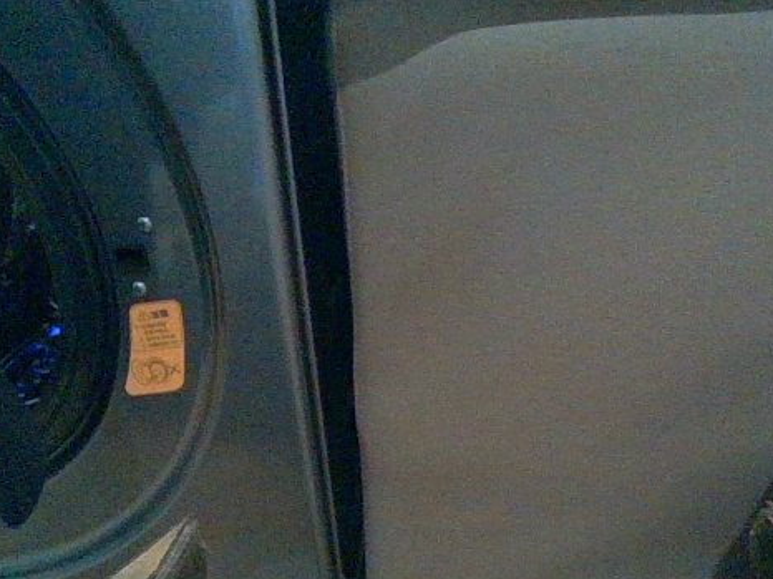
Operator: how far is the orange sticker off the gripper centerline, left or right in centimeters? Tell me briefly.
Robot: Probably 16.6 cm to the left.
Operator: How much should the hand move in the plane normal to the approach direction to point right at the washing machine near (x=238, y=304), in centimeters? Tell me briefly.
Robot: You'd move 11.0 cm to the left and 8.6 cm down.
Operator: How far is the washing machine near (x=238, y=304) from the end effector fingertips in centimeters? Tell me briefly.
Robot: About 31.2 cm.
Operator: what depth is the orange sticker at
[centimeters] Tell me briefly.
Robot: Approximately 40.5 cm.
